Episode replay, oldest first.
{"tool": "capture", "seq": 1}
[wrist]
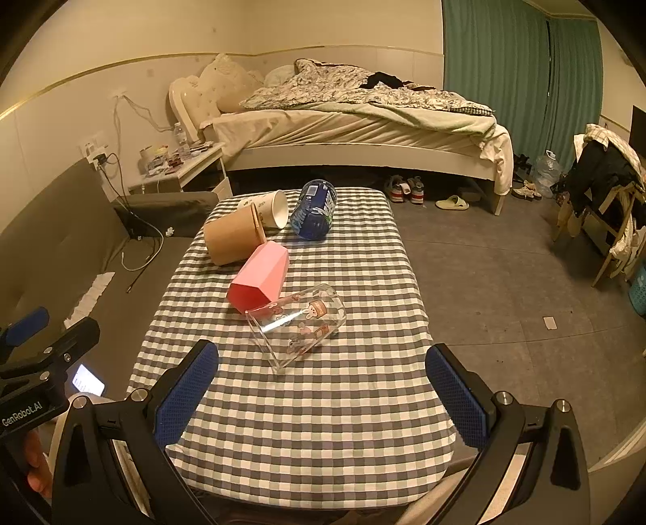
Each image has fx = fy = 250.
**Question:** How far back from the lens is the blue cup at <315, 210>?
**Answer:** 38.8 centimeters

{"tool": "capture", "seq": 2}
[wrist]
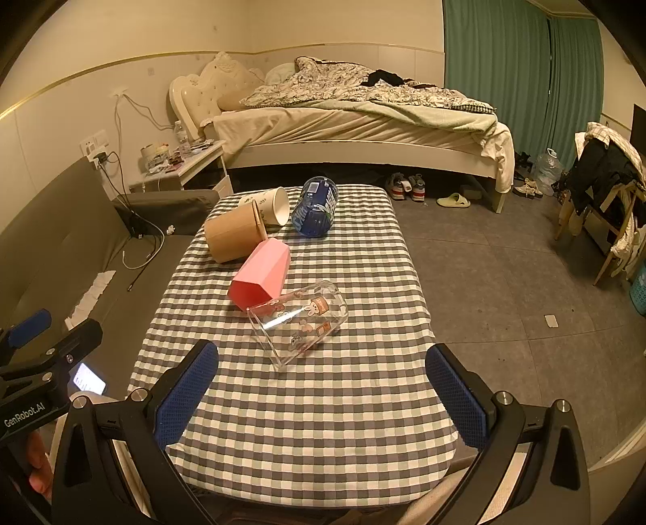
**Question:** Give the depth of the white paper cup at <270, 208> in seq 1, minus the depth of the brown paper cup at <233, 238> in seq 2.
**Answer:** 6.4 centimeters

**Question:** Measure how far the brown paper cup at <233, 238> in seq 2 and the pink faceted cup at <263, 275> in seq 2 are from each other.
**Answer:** 9.8 centimeters

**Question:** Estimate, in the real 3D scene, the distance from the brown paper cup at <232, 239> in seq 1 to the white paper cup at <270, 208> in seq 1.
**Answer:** 9.7 centimeters

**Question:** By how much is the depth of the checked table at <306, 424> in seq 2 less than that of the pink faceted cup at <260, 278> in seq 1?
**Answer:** 7.3 centimeters

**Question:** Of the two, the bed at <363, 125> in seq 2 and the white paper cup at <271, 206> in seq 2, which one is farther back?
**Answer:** the bed

